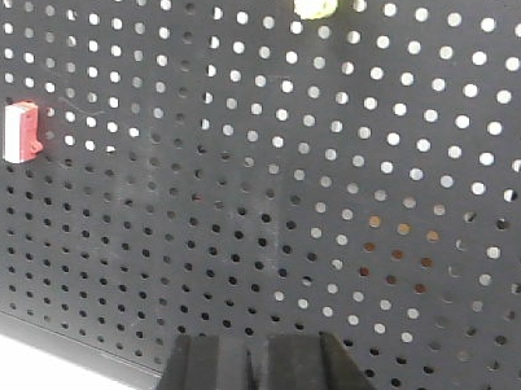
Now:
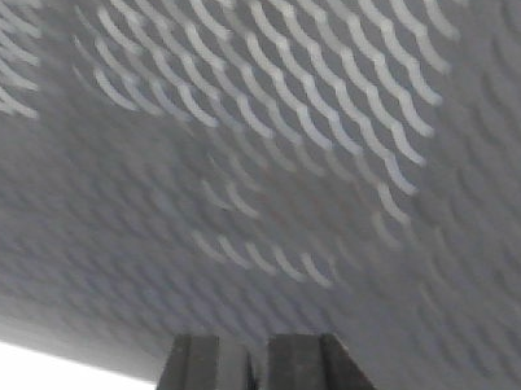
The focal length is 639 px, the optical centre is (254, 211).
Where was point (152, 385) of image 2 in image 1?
out of view
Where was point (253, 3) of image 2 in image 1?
[343, 65]
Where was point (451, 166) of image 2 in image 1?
out of view
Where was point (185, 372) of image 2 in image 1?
on the gripper
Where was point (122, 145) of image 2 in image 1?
[218, 187]
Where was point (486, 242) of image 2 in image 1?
out of view
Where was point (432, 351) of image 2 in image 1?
out of view
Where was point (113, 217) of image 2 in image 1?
[207, 250]
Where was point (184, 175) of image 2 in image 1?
[273, 217]
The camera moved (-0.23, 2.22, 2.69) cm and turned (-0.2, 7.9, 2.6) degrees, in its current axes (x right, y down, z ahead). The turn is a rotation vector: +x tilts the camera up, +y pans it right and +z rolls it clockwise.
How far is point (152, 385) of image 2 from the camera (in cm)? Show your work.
Match in image 1: out of view, so can't triangulate
Estimated depth ~ 40.0 cm
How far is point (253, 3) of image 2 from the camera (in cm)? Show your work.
Match in image 1: (343, 65)
Lens distortion: small
Without the rotation = (343, 65) rotated by (0.2, -7.9, -2.6) degrees = (248, 62)
Disparity in y = 62 - 3 = 59 px
Pixels from centre = 62 - 211 = -149 px
Depth = (focal length * move down - pixels from centre * move ahead) / disparity = (639 * 2.22 - (-149) * 2.69) / 59 = (1418.58 - (-400.81)) / 59 = 1819.39 / 59 = 30.8 cm
